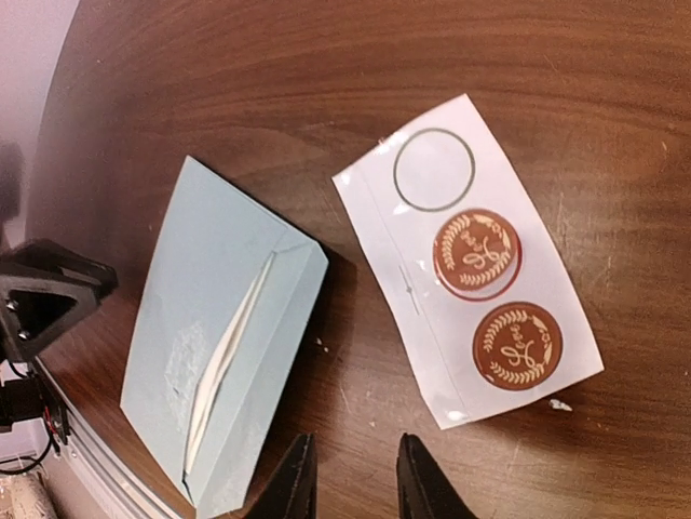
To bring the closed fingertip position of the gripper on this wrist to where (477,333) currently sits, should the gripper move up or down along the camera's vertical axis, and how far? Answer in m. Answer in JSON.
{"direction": "up", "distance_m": 0.027}

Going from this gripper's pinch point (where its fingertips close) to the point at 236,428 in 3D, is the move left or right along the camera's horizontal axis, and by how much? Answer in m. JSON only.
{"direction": "left", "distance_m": 0.065}

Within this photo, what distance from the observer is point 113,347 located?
10.15 inches

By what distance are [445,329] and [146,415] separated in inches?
9.22

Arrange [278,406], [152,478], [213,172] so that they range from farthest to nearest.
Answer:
[152,478] → [213,172] → [278,406]

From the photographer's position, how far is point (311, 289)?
0.522 feet

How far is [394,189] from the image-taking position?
14.2 centimetres

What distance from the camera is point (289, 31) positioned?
0.569ft

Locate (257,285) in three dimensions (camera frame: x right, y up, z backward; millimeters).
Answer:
(-45, -14, -174)

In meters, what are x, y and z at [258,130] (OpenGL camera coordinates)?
(-0.048, 0.066, -0.180)

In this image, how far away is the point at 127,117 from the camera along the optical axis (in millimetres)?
257

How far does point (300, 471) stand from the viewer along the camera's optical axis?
0.072 m

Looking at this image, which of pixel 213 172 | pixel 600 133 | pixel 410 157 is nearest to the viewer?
pixel 600 133

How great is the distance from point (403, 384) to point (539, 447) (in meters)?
0.061

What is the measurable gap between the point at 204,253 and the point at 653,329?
8.38 inches

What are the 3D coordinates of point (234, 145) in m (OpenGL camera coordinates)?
(-0.064, 0.061, -0.188)

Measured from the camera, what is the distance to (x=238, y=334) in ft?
0.589

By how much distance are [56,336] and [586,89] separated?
0.308 meters

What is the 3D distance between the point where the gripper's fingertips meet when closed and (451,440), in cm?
5.7

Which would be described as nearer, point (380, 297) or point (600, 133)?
point (600, 133)

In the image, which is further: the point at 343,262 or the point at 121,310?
the point at 121,310

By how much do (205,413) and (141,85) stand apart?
0.849 ft

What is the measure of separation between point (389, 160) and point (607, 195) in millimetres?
85

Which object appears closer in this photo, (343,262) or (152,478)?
(343,262)

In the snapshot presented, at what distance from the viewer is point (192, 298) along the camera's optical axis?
0.198 meters

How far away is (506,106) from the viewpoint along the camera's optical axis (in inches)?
4.81

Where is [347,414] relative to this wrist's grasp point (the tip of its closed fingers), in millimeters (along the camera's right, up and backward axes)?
(-3, -15, -60)
